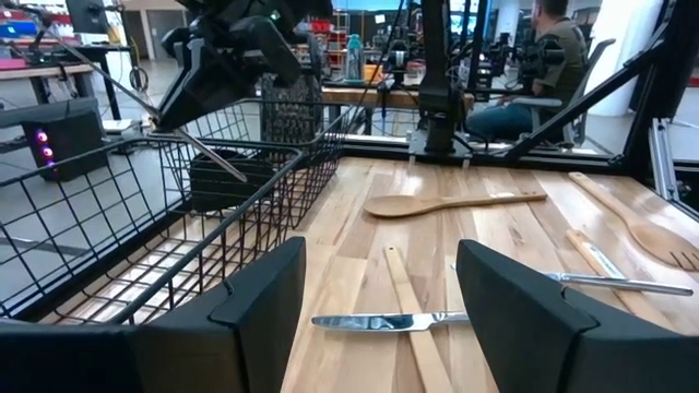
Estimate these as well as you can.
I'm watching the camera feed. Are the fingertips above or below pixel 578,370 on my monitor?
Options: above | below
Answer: above
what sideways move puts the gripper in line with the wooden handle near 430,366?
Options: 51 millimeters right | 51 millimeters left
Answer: 51 millimeters right
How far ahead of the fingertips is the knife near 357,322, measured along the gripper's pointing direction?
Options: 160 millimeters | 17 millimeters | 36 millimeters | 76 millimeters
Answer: 160 millimeters
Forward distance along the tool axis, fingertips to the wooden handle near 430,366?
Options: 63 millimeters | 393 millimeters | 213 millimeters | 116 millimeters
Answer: 116 millimeters
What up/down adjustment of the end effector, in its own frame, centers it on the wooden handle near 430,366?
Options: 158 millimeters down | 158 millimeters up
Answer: 158 millimeters down
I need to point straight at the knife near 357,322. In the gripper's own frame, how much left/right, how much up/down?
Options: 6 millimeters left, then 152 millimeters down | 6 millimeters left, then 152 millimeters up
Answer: 6 millimeters left, then 152 millimeters down
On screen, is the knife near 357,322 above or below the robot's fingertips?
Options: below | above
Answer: below
